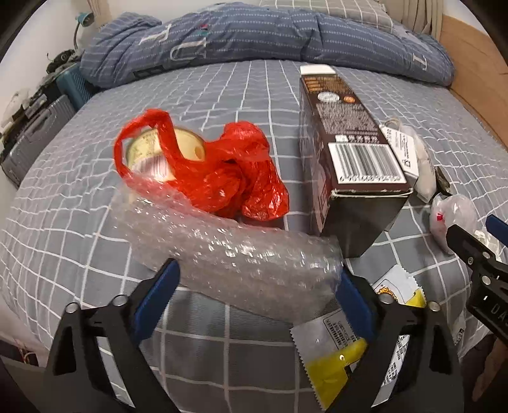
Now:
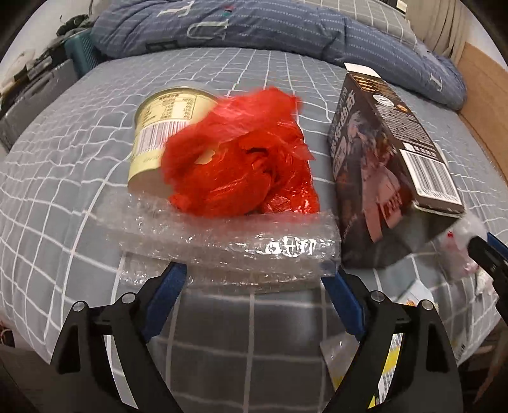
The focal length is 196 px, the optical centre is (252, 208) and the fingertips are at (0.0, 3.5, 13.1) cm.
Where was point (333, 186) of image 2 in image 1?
[302, 185]
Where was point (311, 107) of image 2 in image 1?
[286, 113]
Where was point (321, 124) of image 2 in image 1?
[293, 128]
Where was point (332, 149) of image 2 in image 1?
[300, 151]
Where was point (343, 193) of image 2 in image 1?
[307, 190]
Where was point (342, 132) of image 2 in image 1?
[302, 134]
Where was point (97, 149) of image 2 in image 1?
[100, 180]
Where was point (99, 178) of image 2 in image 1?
[104, 205]
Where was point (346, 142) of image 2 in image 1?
[304, 143]
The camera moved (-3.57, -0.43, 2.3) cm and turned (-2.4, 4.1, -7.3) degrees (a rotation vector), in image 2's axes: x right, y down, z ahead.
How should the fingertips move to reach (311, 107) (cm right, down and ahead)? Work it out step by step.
Same point in image 1: (286, 113)
Lens distortion: too large to triangulate
Estimated depth: about 25.2 cm
Right of the camera: about 8.8 cm
Down from the camera: about -14.9 cm
From the fingertips = (right, down, depth) - fingertips = (8.8, -14.9, 25.2) - (0.0, 3.5, 13.1) = (8.8, -18.4, 12.1) cm
Between the fingers? no
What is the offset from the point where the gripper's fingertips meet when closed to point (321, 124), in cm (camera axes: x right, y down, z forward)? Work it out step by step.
Same point in image 1: (293, 128)
Lens distortion: too large to triangulate
Estimated depth: about 22.7 cm
Right of the camera: about 9.1 cm
Down from the camera: about -11.1 cm
From the fingertips = (right, down, depth) - fingertips = (9.1, -11.1, 22.7) - (0.0, 3.5, 13.1) = (9.1, -14.6, 9.6) cm
Between the fingers? no
